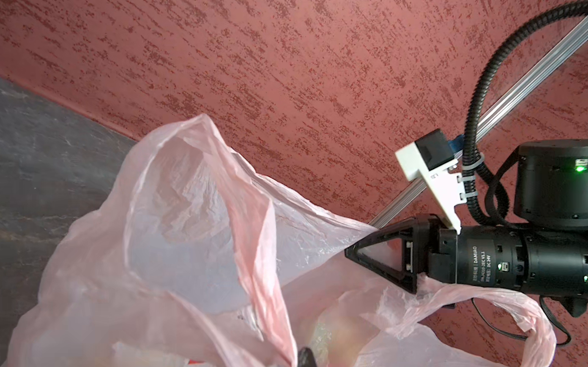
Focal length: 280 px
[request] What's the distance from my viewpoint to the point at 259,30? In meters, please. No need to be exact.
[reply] 0.59 m.
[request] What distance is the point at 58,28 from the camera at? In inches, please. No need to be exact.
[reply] 20 in.
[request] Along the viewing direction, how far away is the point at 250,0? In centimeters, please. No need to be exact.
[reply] 56 cm.
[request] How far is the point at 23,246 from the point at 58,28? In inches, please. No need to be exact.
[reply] 15 in.
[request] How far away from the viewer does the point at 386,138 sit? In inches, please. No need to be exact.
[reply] 33 in.
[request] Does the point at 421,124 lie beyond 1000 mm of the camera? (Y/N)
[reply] N.
